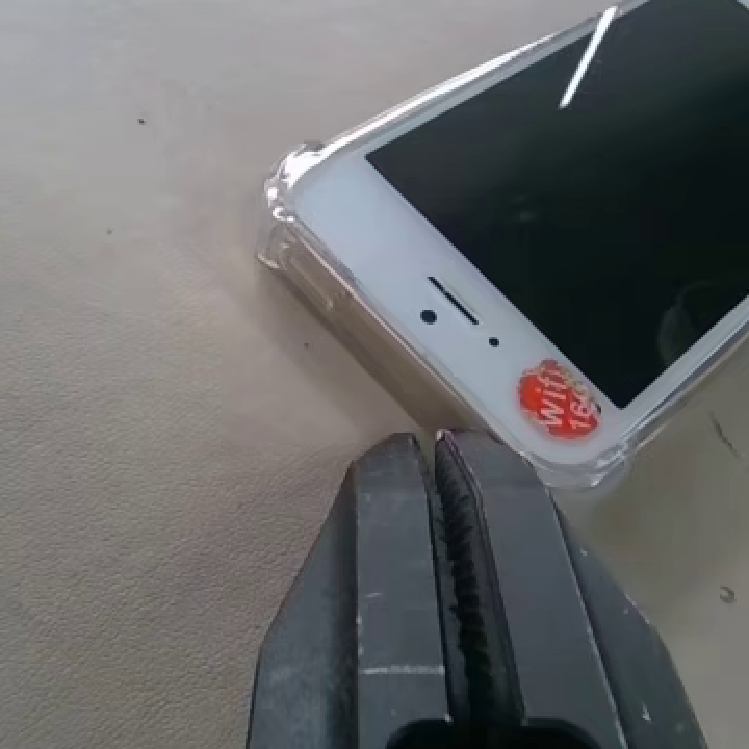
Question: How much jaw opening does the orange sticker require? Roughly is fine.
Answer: 11 mm.

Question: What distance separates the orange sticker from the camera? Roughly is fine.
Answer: 106 mm.

